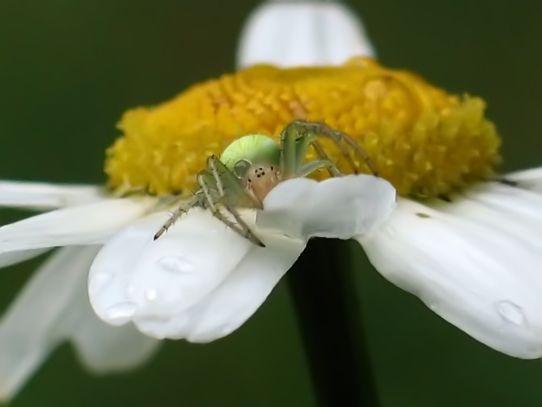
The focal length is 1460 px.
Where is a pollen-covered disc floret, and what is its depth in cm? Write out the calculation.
Position in the image: (330, 96)
Edge pixels: (118, 126), (492, 126)
Apparent span = 492 - 118 = 374 px
Actual span ≈ 1.4 cm
Distance = focal length × actual span / apparent span = 1460 × 1.4 / 374 = 5.5 cm
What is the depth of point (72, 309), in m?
0.062
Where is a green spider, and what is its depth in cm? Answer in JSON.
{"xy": [263, 171], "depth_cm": 5.1}
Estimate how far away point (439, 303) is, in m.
0.045
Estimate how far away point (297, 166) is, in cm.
5.1
